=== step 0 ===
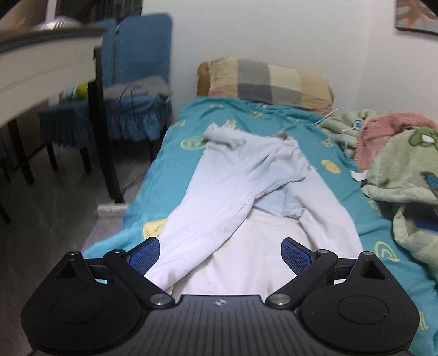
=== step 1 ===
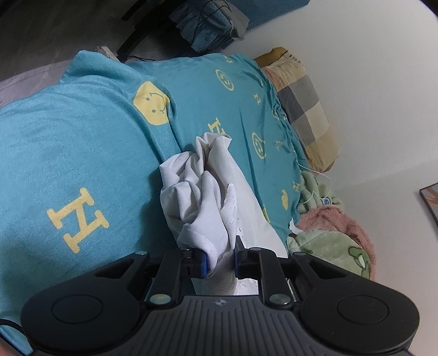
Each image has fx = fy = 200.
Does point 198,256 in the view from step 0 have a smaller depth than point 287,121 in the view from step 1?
Yes.
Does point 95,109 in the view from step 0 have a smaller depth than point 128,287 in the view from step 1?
No.
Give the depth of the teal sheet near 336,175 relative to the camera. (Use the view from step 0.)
Around 50 cm.
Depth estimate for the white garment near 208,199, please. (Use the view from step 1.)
Around 15 cm.
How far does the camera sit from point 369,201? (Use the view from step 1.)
Around 117 cm.
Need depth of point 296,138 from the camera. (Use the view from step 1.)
Around 94 cm.
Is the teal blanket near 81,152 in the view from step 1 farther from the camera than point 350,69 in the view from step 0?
No.
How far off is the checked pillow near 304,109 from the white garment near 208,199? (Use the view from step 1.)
Around 103 cm.
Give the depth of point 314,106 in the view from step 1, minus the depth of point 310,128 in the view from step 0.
22 cm.
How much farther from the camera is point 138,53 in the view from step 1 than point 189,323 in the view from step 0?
75 cm.
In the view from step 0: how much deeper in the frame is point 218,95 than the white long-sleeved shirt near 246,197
Around 59 cm.
